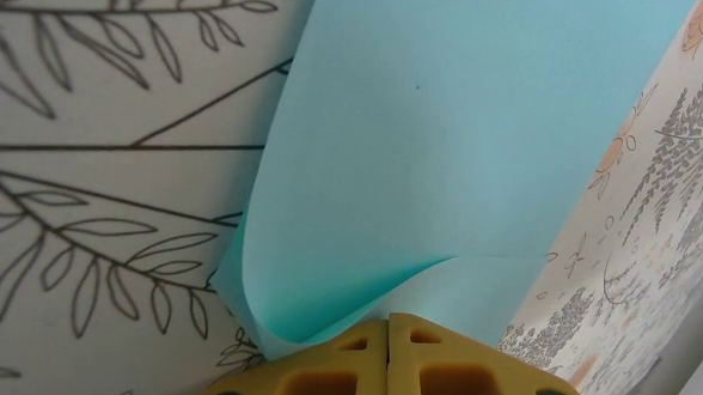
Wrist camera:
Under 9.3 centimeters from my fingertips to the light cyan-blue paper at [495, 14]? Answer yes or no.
yes
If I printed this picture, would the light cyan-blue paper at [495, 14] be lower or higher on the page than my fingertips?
higher
